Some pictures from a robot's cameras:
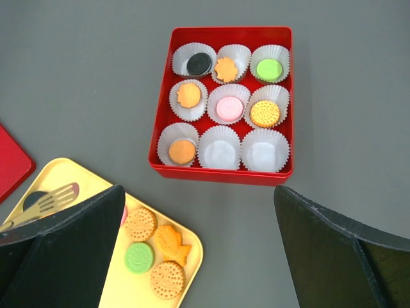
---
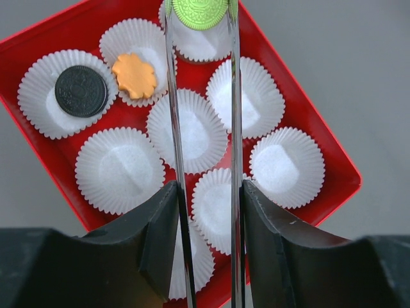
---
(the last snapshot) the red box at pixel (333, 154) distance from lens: 8.7 in.
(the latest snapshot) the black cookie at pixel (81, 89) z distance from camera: 8.8 in.
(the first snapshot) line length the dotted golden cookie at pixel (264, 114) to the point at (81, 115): 13.0 in.
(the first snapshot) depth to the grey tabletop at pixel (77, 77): 19.5 in.
